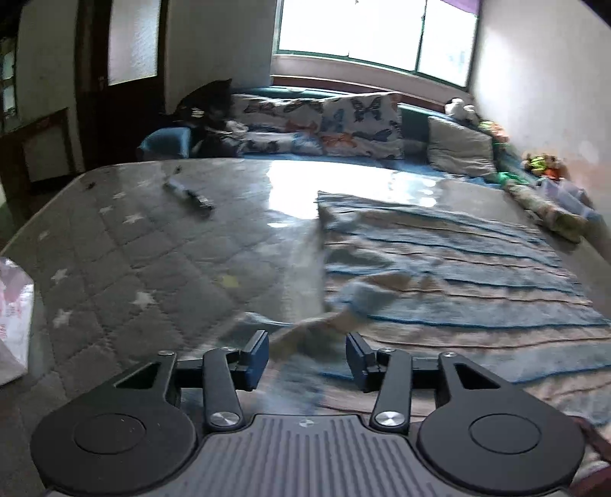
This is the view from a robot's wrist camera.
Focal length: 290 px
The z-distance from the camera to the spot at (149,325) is 20.2 cm.
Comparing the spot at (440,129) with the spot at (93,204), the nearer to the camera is the spot at (93,204).
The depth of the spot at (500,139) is 188.8 cm.
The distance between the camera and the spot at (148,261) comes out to 26.0 cm.
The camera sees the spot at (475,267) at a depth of 31.0 cm.
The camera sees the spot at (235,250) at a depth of 29.0 cm.
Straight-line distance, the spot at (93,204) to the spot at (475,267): 55.5 cm.
